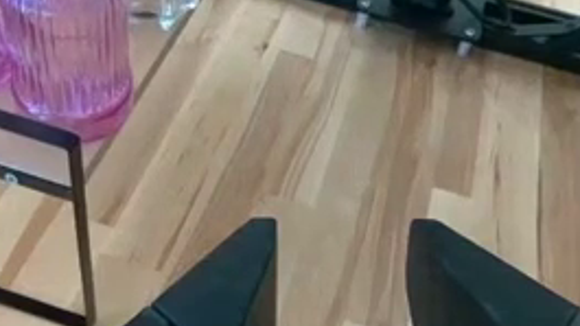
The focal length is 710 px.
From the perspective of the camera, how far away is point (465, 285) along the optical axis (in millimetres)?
82

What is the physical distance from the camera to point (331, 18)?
28.47 inches

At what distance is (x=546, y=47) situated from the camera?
708 mm

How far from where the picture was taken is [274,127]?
61.2 cm

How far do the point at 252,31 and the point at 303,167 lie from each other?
175 mm

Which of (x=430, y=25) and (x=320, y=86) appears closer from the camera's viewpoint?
(x=320, y=86)

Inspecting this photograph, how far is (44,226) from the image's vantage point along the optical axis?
51.7 cm

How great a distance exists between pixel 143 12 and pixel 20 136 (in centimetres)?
12.8

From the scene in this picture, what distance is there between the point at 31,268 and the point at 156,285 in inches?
3.43

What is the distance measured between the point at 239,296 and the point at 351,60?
24.37 inches

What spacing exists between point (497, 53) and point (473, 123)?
11.5 cm

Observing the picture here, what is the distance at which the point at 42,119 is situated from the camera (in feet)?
1.228

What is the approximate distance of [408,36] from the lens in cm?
72.1

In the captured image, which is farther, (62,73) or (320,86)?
(320,86)

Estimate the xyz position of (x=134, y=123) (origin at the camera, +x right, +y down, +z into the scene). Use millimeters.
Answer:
(-130, -33, 592)

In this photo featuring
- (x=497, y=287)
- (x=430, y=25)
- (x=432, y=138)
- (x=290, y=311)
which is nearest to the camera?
(x=497, y=287)

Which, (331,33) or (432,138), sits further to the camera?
(331,33)

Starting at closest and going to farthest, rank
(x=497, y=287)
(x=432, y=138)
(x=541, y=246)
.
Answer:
(x=497, y=287) < (x=541, y=246) < (x=432, y=138)

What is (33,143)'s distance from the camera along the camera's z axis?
0.374 metres

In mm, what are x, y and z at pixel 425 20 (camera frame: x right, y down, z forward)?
(136, -143, 706)

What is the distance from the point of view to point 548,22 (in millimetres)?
738

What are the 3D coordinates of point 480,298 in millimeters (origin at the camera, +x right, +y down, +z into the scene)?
(21, 15, 78)

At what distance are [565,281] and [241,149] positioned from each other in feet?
0.900
